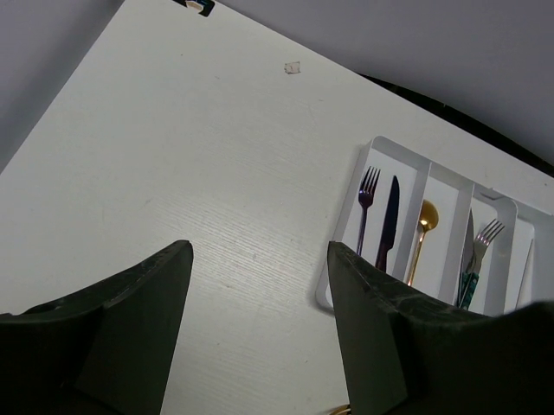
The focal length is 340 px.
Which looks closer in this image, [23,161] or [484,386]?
[484,386]

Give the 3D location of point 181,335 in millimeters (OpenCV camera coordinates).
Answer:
(-106, 150, 404)

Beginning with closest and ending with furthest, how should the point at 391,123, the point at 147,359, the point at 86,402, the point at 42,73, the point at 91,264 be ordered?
the point at 86,402
the point at 147,359
the point at 91,264
the point at 42,73
the point at 391,123

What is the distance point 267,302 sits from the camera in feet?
1.441

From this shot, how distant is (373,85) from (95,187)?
0.458 metres

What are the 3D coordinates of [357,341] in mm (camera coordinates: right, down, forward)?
(26, 38, 99)

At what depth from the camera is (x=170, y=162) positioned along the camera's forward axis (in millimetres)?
456

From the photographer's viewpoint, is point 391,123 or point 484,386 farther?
point 391,123

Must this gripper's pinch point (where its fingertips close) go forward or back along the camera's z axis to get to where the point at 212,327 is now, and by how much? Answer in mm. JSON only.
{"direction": "forward", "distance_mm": 266}

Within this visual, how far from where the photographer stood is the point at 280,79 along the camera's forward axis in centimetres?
53.0

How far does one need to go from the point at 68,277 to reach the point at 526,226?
0.699m

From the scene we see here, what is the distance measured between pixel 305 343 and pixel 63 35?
1.735 feet

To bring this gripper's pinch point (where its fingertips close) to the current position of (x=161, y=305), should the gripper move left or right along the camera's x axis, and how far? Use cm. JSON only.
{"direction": "left", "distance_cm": 3.1}

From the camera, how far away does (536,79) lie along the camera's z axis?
1.604ft

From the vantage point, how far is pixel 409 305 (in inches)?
3.07

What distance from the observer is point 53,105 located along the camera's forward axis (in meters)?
0.437

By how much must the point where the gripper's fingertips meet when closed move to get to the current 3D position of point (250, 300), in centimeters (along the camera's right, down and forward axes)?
(-2.0, 9.8, 28.5)

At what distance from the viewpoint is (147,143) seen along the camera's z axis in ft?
1.493

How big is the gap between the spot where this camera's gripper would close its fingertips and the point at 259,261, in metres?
0.306

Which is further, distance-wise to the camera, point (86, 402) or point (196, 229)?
point (196, 229)

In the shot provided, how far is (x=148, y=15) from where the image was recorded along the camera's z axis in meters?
0.504

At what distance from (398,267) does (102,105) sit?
18.42 inches

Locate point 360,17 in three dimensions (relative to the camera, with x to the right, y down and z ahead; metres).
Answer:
(0.132, -0.283, 0.493)

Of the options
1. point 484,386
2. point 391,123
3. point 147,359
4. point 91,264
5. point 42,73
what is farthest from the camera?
point 391,123

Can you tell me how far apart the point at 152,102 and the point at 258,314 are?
1.057ft

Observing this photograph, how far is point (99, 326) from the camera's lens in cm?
7.2

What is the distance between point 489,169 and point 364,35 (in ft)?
1.042
